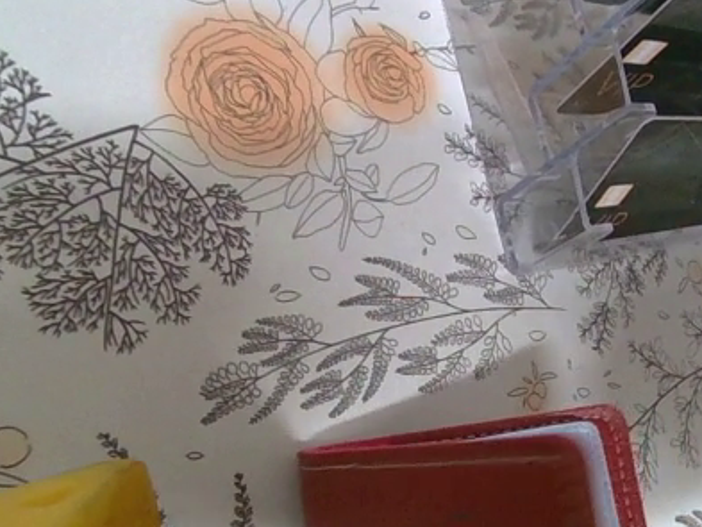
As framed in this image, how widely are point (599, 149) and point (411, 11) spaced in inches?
2.77

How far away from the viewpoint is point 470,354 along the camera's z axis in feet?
0.607

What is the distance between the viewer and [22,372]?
13.4 centimetres

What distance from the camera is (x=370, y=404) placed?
0.167 metres

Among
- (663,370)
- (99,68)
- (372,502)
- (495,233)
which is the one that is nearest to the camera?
(372,502)

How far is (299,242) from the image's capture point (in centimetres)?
16.7

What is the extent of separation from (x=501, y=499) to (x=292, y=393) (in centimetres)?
6.7

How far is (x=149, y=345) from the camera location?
14.6cm

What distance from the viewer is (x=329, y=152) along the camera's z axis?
0.177 metres

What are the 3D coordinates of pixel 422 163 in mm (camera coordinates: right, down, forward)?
(20, -28, 191)

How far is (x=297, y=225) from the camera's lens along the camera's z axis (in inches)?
6.62

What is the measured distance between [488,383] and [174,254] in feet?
0.290

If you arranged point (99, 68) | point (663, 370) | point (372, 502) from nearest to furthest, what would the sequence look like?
point (372, 502) → point (99, 68) → point (663, 370)

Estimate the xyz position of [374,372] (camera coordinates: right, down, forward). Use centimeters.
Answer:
(0.6, 2.6, 17.0)

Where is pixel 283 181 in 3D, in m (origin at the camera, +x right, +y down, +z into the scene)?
(-0.016, -0.020, 0.169)

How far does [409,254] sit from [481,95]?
60 millimetres

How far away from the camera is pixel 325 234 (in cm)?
17.2

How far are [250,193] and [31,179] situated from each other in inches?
1.77

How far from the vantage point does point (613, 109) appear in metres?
0.164

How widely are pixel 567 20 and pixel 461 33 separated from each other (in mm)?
43

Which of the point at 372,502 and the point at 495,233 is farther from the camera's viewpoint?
the point at 495,233

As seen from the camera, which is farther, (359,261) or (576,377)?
(576,377)

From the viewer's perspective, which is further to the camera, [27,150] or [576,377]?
[576,377]
